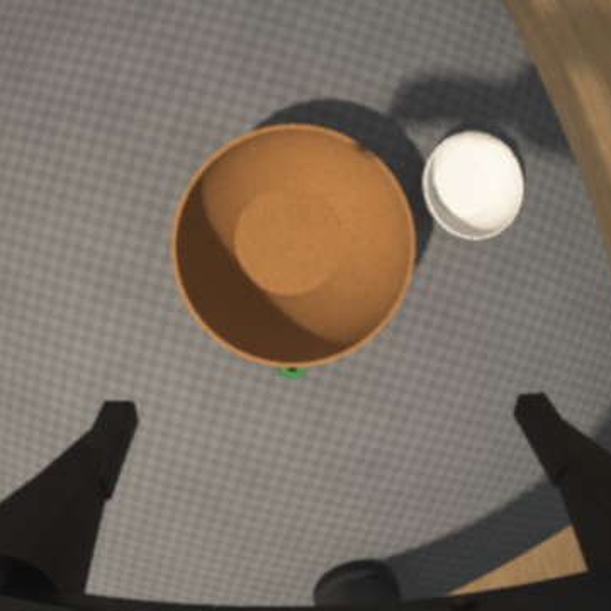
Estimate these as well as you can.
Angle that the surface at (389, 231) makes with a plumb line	24°
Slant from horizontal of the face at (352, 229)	45°
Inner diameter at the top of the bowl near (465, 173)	8.2 cm
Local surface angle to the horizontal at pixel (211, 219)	53°
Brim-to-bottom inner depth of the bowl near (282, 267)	6.8 cm
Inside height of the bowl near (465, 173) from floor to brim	2.8 cm
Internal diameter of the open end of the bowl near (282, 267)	15.8 cm
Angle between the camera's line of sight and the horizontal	78°
